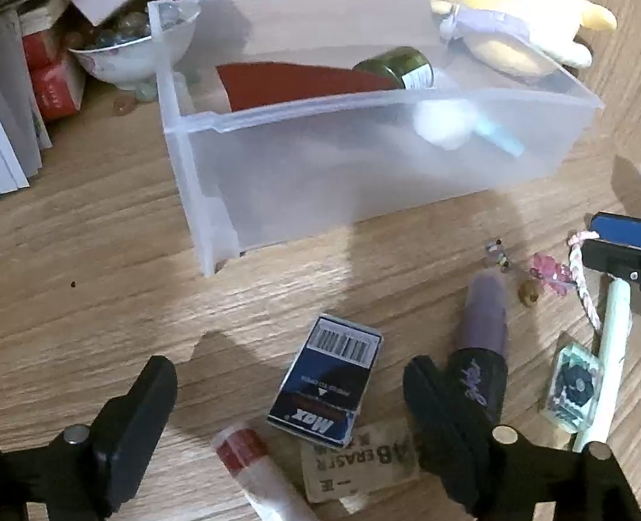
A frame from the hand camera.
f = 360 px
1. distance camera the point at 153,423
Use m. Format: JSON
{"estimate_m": 0.082}
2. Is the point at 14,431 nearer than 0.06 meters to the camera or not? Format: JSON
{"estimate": false}
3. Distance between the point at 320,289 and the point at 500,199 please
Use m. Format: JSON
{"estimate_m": 0.132}
